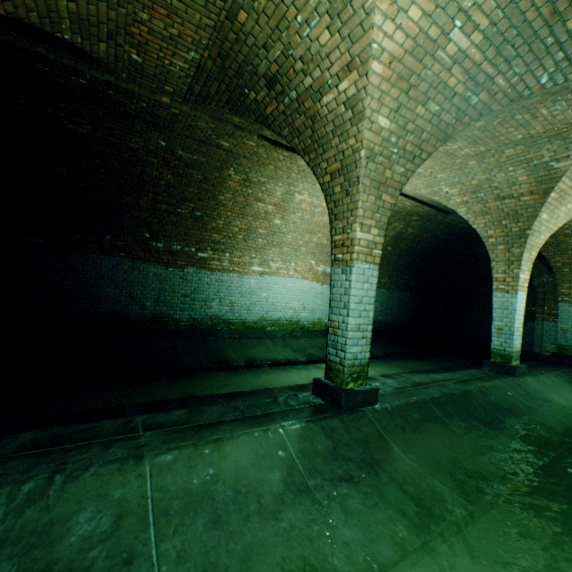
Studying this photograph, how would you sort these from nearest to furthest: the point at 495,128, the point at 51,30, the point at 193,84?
the point at 51,30
the point at 193,84
the point at 495,128

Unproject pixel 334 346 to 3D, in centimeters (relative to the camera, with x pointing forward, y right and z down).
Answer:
(388, 66, 82)

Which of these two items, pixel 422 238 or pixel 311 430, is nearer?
pixel 311 430

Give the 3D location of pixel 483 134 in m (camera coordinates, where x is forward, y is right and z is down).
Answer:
(4.88, 3.36, -2.59)

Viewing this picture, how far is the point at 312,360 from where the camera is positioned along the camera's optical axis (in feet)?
25.7

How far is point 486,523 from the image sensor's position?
8.28ft

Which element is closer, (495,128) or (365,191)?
(365,191)

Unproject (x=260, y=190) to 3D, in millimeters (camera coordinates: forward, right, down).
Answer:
(7430, -662, -2473)

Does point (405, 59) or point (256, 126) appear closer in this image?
point (405, 59)

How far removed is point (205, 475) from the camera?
230cm

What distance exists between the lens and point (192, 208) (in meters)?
7.13

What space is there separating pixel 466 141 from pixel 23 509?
7.12m

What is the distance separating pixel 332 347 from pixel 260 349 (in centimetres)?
431

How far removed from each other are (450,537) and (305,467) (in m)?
1.26

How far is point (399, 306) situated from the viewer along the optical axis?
12.1 m

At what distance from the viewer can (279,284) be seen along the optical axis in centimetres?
890

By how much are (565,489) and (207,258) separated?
7.48 m

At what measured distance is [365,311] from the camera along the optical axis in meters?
3.81

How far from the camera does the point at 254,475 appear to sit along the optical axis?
2.43 m

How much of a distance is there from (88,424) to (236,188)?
5.89 m

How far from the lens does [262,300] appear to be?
8609mm

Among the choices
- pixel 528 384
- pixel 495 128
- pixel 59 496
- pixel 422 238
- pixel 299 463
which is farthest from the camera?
pixel 422 238

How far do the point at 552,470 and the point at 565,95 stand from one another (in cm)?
486
